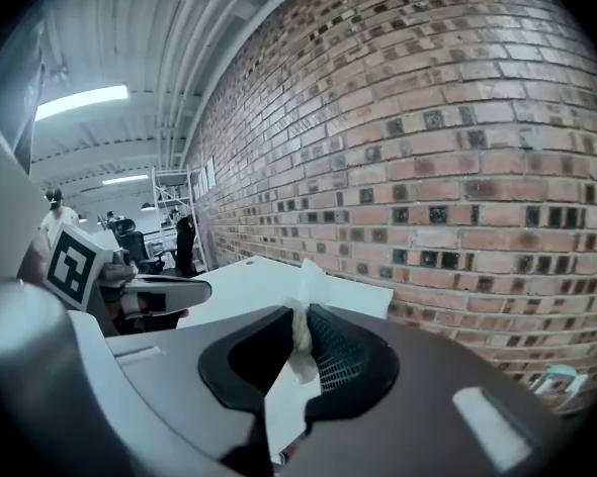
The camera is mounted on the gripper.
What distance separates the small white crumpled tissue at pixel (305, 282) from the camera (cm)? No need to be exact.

12

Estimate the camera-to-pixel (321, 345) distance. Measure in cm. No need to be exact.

9

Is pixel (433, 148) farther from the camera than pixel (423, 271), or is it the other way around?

pixel (423, 271)

